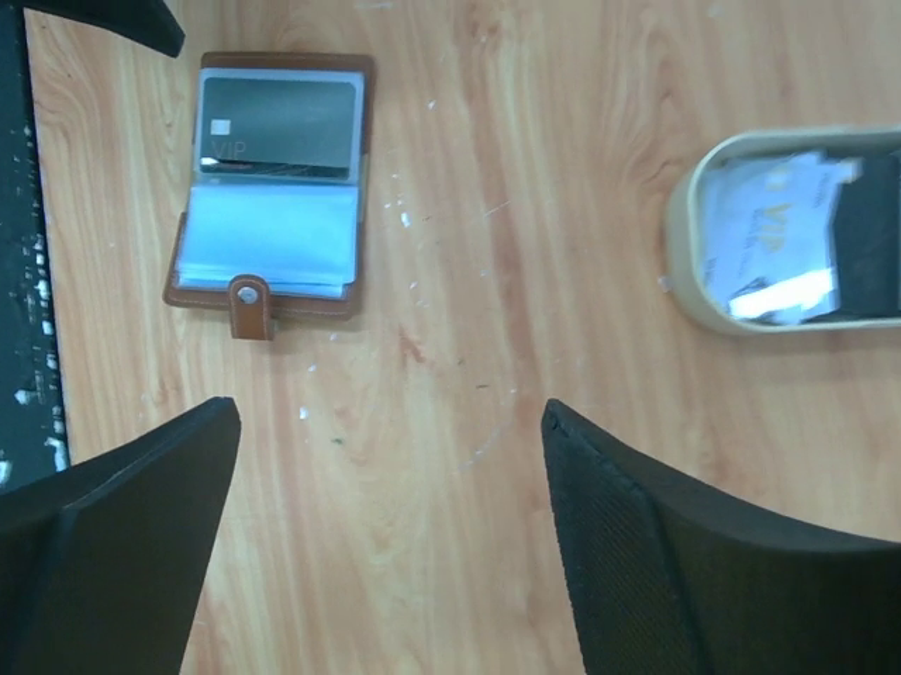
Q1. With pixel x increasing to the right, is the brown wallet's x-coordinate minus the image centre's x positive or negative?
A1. negative

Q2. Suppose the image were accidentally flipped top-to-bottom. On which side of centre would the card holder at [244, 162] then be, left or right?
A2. left

